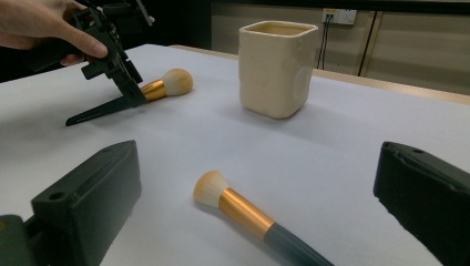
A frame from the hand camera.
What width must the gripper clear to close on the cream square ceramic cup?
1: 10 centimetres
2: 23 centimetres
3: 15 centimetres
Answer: 1: 10 centimetres
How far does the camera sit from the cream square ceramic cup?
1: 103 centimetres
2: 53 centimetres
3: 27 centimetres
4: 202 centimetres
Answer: 3: 27 centimetres
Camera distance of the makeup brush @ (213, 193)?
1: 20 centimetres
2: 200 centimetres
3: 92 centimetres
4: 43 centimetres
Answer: 1: 20 centimetres
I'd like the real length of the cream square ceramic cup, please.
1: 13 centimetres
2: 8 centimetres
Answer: 1: 13 centimetres
